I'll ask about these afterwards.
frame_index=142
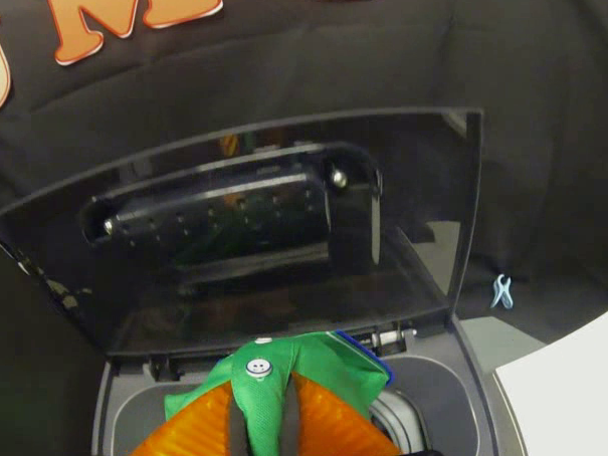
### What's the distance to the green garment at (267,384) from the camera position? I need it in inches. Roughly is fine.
4

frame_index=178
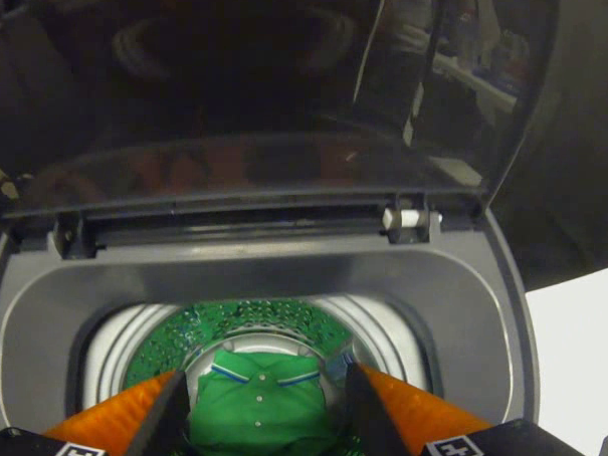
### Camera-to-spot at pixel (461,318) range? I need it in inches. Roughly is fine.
9

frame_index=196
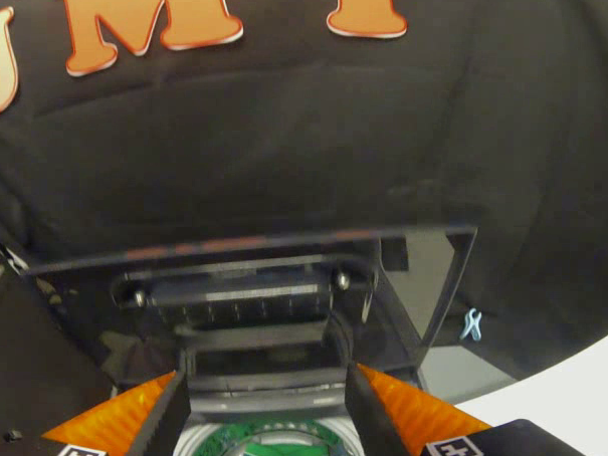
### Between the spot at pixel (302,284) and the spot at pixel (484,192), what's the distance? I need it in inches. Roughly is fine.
29

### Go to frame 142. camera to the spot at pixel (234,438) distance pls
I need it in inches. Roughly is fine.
3

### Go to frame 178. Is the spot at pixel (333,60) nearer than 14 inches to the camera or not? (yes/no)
yes

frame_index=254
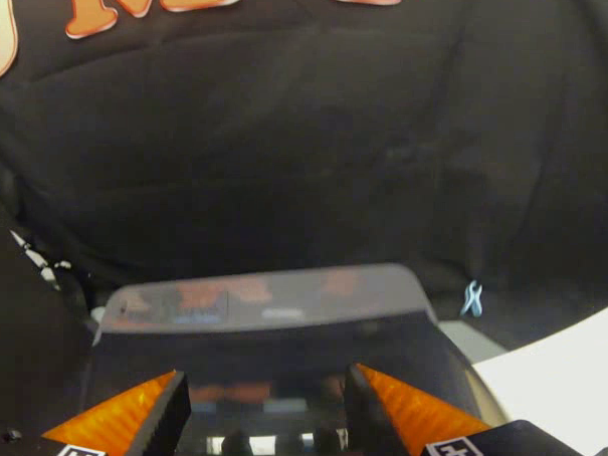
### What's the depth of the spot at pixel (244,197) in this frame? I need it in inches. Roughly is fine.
31

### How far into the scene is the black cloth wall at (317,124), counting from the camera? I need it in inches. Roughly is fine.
27

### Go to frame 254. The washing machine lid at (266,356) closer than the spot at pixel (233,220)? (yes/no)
yes

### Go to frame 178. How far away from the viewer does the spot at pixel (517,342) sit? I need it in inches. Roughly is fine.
7

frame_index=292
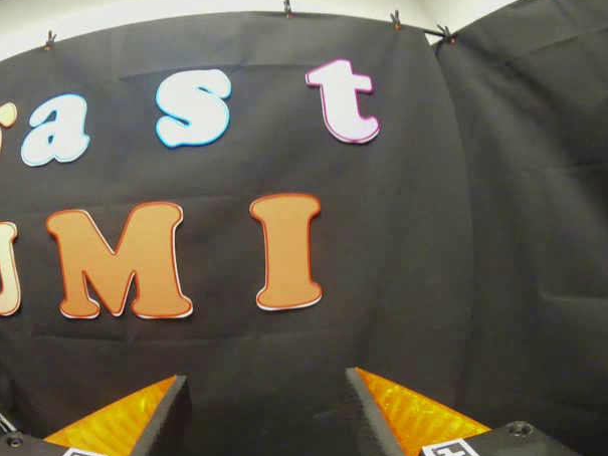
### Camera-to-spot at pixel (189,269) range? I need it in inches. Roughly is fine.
29

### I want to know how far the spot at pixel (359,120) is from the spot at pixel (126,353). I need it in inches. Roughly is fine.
38

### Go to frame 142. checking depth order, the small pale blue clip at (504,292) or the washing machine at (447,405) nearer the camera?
washing machine

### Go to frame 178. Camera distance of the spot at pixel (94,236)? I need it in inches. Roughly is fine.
8

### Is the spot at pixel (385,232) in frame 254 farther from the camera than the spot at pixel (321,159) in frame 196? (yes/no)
yes

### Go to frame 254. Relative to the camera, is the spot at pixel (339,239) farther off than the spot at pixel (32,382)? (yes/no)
yes

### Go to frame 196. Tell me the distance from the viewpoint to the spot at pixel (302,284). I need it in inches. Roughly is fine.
9

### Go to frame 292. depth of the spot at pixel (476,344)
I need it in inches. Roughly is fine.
33

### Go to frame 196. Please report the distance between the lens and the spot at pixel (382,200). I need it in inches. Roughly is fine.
31

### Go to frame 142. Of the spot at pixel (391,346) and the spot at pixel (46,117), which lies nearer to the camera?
spot at pixel (391,346)

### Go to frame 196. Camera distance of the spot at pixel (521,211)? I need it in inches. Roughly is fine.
31

